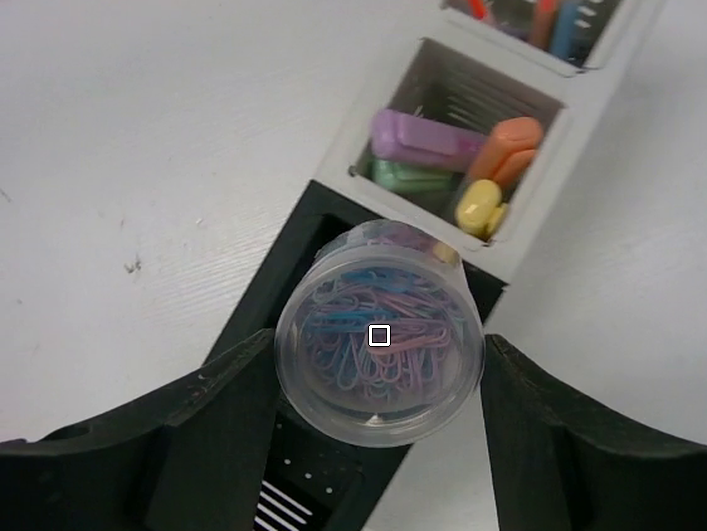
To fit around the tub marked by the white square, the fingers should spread 6.1 cm.
